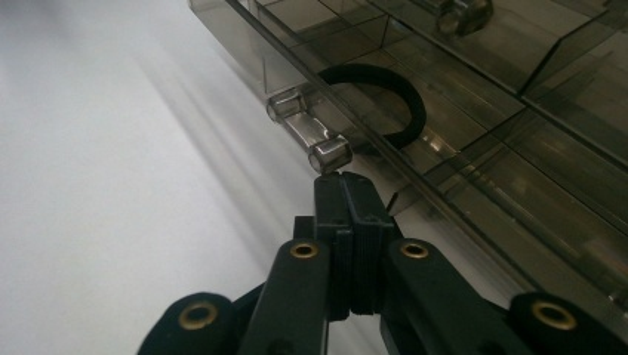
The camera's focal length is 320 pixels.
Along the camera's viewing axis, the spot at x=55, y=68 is 7.6 inches out.
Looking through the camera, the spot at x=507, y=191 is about 6.2 inches away.
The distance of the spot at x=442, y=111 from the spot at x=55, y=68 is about 9.2 inches.
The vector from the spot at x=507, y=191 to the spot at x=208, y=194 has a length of 5.7 inches.
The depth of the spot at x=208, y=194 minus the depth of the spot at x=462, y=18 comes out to 2.5 inches.
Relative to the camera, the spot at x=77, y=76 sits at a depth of 7.5 inches.
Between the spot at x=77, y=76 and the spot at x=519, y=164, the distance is 10.0 inches.
